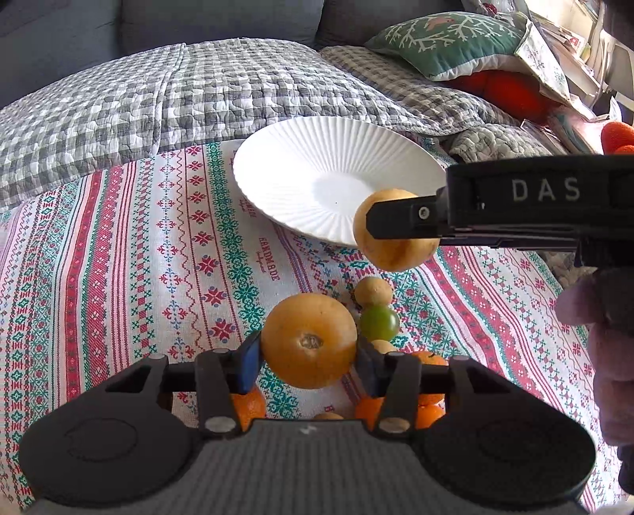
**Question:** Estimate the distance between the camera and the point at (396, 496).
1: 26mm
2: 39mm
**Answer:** 2

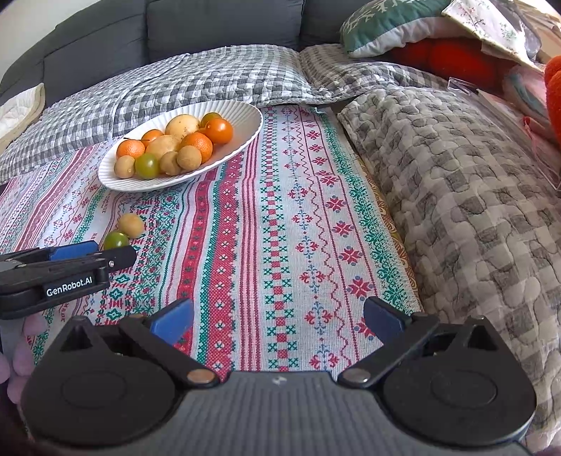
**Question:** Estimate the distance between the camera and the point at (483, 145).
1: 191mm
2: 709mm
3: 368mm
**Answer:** 1

